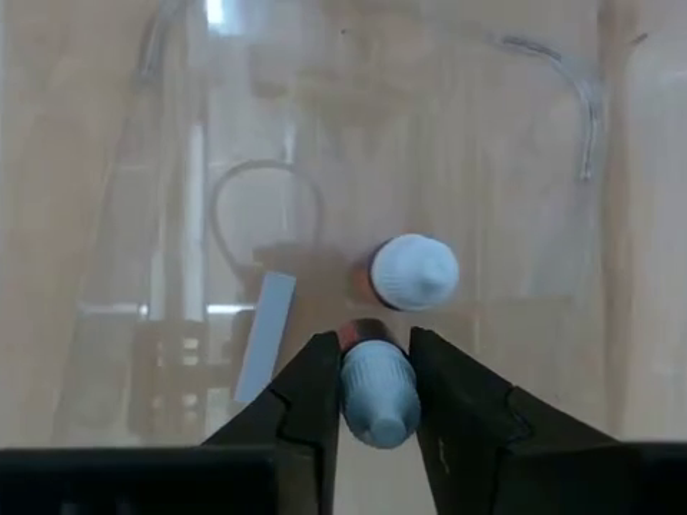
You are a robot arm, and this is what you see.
Of the two, point (140,103) and the small bottle at (377,398), which one is farther back? Answer: Point (140,103) is further.
What's the depth to point (315,344)? Answer: It's roughly 9.6 cm from the lens.
Let me know the depth of point (594,276). Answer: About 15.3 cm from the camera.
